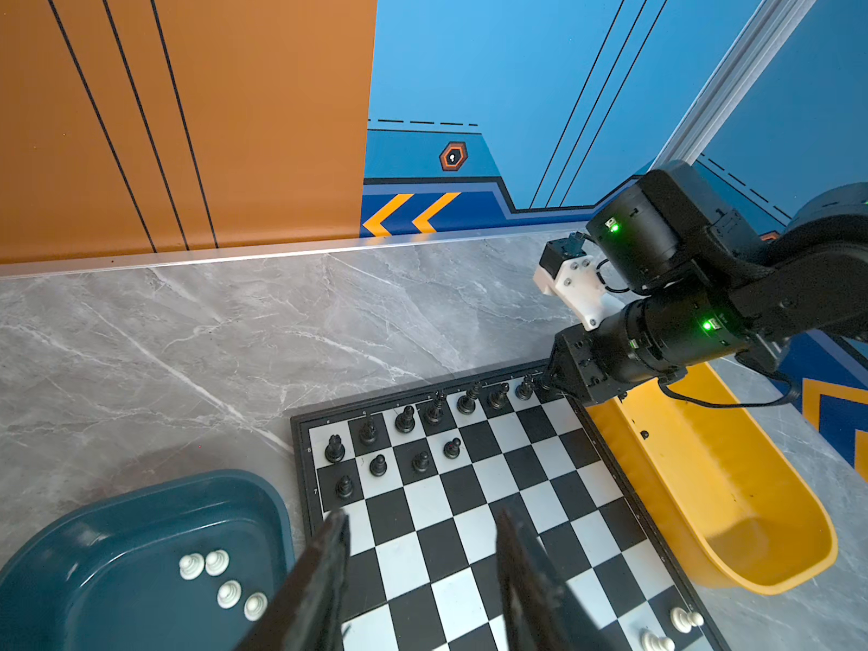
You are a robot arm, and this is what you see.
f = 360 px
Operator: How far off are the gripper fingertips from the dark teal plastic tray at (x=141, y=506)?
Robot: roughly 263 millimetres
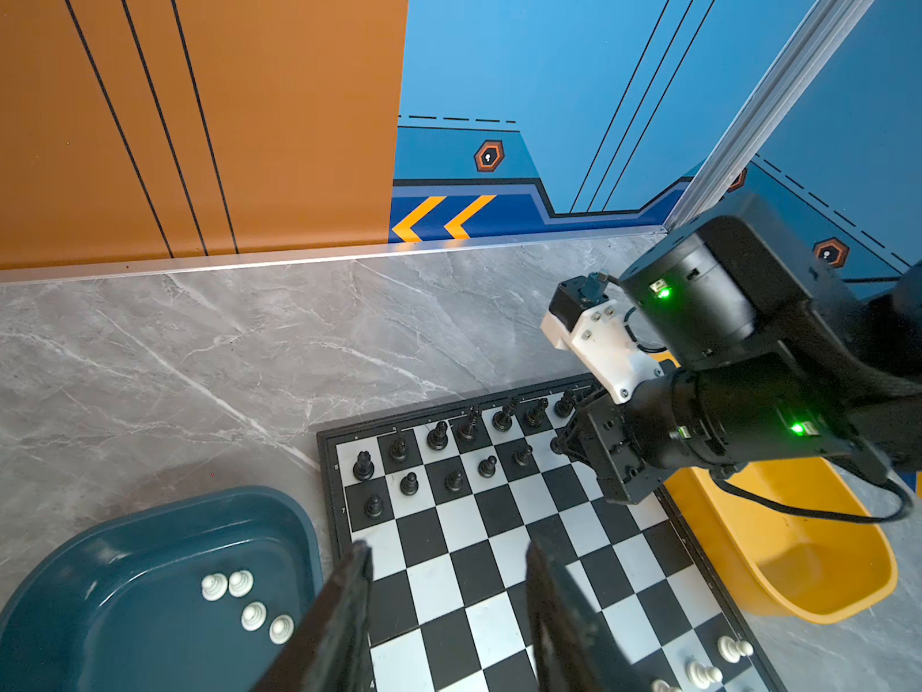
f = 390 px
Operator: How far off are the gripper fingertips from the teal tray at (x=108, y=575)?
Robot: roughly 301 millimetres
